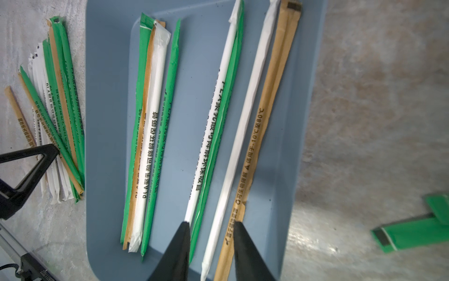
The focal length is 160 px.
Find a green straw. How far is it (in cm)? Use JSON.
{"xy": [175, 47], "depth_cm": 14.2}
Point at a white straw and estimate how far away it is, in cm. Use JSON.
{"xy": [270, 18], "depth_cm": 11.2}
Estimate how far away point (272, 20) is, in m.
0.11
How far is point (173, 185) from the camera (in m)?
0.16
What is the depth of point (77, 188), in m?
0.23
